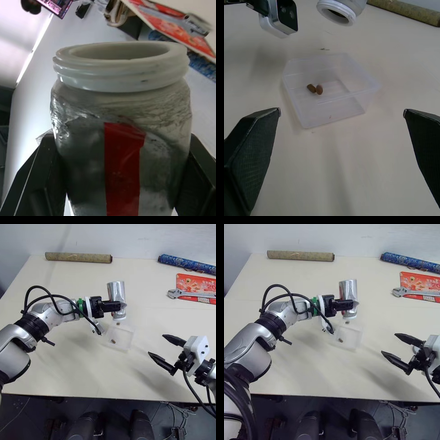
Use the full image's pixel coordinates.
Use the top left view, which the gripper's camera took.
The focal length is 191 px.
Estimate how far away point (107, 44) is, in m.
0.077
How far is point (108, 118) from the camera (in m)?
0.056
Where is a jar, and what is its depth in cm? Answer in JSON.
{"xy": [122, 157], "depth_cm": 5.9}
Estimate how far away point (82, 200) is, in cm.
7.3
